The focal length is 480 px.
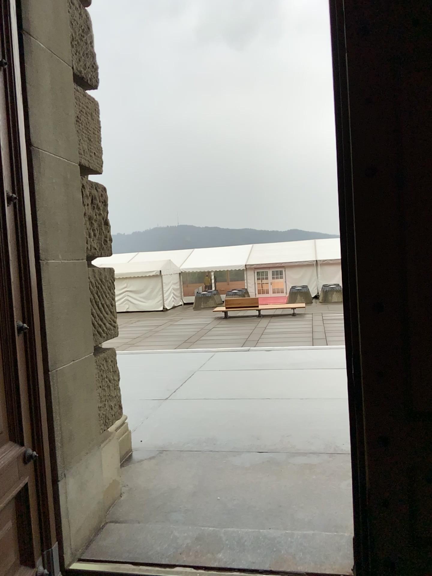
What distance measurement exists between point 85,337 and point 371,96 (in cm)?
179

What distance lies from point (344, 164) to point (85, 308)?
4.98ft

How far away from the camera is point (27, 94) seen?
208 cm

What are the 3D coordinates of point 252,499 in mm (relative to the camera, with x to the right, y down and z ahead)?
(206, 1252, 2820)

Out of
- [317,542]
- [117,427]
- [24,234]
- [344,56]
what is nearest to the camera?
[344,56]

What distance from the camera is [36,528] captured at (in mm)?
1989

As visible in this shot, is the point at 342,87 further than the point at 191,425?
No

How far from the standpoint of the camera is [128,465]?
340 cm

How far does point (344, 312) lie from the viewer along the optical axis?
6.37 feet

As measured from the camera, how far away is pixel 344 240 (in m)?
1.90

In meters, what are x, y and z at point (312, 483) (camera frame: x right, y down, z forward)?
(0.59, 1.22, 2.97)

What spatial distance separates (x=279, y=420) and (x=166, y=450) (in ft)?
3.26

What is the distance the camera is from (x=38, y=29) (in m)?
2.19

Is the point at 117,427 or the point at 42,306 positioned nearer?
the point at 42,306

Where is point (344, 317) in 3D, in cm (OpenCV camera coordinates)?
(52, 13, 196)

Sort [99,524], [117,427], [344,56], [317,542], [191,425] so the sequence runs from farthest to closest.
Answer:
[191,425]
[117,427]
[99,524]
[317,542]
[344,56]

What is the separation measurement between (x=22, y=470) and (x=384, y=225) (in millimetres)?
1687

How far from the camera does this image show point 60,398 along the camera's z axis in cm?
225

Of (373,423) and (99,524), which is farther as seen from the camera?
(99,524)

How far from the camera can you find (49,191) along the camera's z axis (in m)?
2.24

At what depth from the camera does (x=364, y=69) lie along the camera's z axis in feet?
5.94

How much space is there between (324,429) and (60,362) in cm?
230

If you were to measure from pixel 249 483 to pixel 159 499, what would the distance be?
1.87ft
